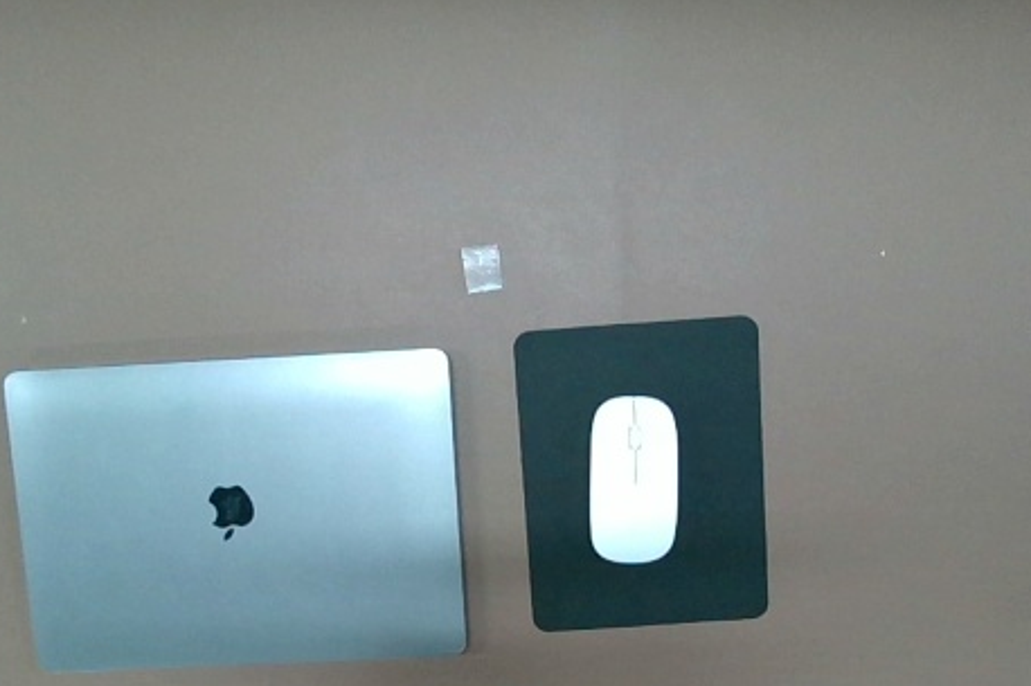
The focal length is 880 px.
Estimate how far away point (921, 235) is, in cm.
57.1
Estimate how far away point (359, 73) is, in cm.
56.6
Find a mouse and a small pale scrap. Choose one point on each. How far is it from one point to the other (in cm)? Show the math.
Mouse: pixel (633, 426), depth: about 59.0 cm
Small pale scrap: pixel (478, 257), depth: about 57.9 cm
Offset in the image plane: about 15.3 cm
Depth offset = 59.0 - 57.9 = 1.1 cm
Distance = sqrt(offset in the image plane^2 + depth offset^2) = sqrt(15.3^2 + 1.1^2) = 15.3 cm
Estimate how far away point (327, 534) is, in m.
0.599
